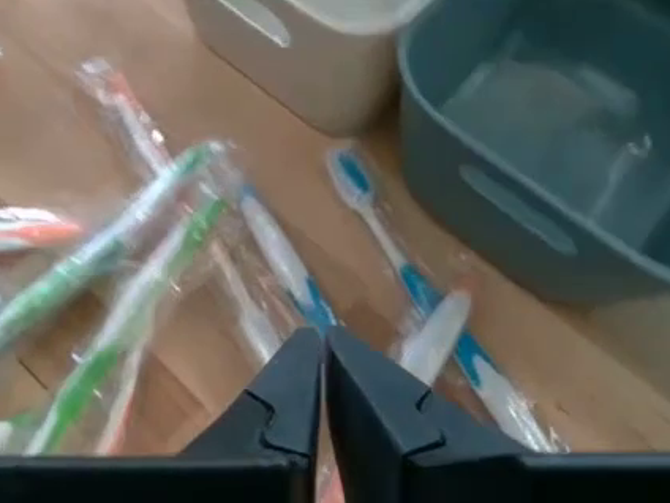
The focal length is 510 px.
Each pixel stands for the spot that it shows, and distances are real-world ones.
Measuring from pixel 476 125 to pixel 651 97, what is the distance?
9.4 centimetres

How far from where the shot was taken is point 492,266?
242mm

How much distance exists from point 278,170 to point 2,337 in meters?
0.146

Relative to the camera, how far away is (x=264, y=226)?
231 mm

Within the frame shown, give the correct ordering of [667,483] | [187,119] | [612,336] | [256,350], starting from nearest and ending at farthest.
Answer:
[667,483] < [256,350] < [612,336] < [187,119]

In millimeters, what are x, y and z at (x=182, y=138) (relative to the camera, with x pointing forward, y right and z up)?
(256, -79, 58)

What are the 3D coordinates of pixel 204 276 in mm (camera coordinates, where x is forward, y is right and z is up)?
(218, -57, -11)

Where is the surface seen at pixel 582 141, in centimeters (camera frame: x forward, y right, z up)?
(27.0, 12.2, 5.5)

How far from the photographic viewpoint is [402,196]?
25.1cm

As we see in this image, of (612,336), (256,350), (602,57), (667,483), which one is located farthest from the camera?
(602,57)

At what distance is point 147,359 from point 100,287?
1.54 inches

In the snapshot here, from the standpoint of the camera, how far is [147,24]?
281mm

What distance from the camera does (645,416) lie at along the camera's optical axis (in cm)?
22.5

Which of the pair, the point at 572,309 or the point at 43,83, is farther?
the point at 43,83

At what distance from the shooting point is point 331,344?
0.093 metres

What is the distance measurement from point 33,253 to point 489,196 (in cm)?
20.0

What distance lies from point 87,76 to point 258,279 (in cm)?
15.2

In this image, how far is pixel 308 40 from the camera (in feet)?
0.673

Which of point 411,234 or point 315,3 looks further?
point 315,3

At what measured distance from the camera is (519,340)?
23.2 centimetres

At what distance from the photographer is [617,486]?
0.119 ft

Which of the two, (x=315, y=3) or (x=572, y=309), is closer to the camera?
(x=572, y=309)

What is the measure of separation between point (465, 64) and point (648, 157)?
10.1 cm
